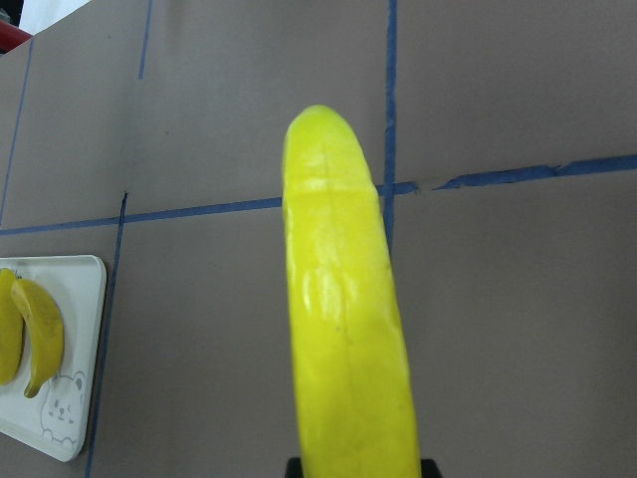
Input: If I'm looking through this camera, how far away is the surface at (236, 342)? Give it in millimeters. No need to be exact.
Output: I'd say 469 mm.
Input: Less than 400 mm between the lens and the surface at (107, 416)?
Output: no
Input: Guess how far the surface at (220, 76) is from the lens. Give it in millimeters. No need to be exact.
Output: 557 mm from the camera.
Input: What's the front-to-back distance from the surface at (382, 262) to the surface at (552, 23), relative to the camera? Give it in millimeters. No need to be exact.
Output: 203 mm.
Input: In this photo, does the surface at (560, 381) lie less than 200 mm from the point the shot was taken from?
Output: no
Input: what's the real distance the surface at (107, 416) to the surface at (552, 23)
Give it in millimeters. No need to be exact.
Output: It comes to 624 mm.
